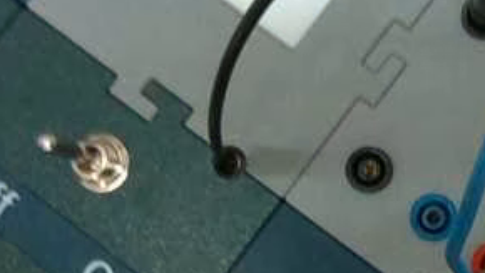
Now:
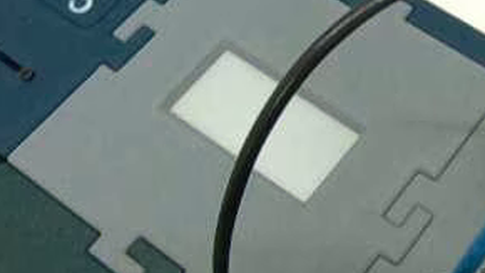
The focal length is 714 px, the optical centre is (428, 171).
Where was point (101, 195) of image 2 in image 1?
[113, 40]
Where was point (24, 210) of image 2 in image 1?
[48, 53]
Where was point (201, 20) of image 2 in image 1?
out of view
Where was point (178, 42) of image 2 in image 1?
out of view
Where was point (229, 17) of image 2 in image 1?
out of view
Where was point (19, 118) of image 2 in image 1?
out of view
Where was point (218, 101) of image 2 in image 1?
out of view
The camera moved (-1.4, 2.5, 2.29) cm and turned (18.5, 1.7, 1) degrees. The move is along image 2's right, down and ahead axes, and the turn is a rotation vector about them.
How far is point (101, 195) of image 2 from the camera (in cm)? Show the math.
In image 1: (113, 40)
Lens distortion: small
With the camera's turn undone = (113, 40) rotated by (-18.5, -1.7, -1) degrees = (89, 278)
Parallax in y = 278 − 195 = 83 px
Pixels from centre = 278 − 171 = 107 px
Depth = (focal length × move down − pixels from centre × move ahead) / parallax = (714 × 2.5 − 107 × 2.29) / 83 = (1785 − 245.03) / 83 = 1539.97 / 83 = 18.6 cm
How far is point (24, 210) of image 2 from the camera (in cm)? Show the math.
In image 1: (48, 53)
Lens distortion: small
With the camera's turn undone = (48, 53) rotated by (-18.5, -1.7, -1) degrees = (20, 293)
Parallax in y = 293 − 210 = 83 px
Pixels from centre = 293 − 171 = 122 px
Depth = (focal length × move down − pixels from centre × move ahead) / parallax = (714 × 2.5 − 122 × 2.29) / 83 = (1785 − 279.38) / 83 = 1505.62 / 83 = 18.1 cm
